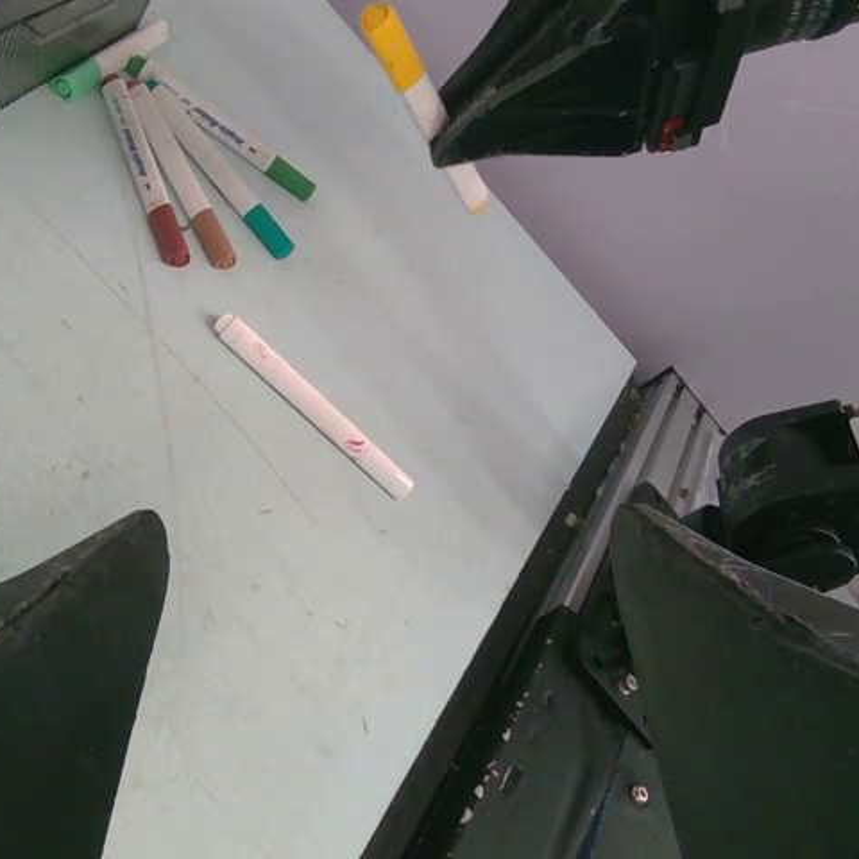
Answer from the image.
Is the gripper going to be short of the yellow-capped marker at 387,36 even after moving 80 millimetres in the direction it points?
Yes.
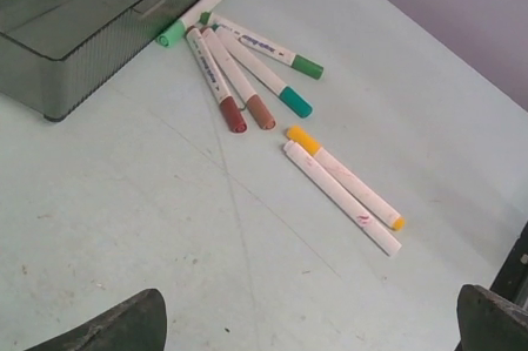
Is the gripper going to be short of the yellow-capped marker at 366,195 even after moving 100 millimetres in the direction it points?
Yes.
